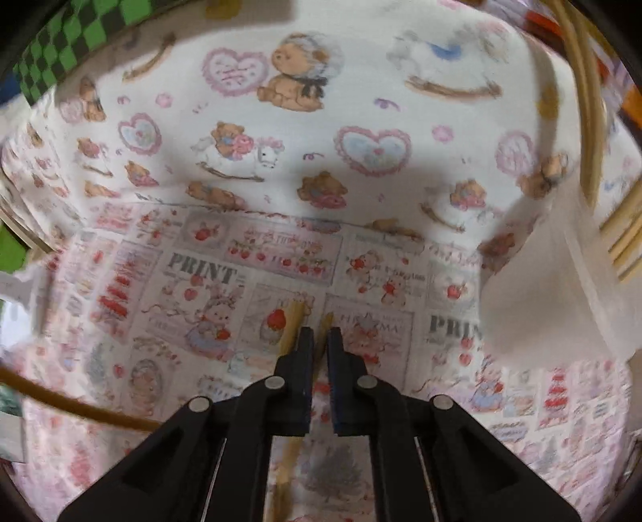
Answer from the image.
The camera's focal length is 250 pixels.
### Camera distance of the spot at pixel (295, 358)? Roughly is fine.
9cm.

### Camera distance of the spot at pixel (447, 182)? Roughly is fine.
11cm.

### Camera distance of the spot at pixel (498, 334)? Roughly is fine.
11cm.

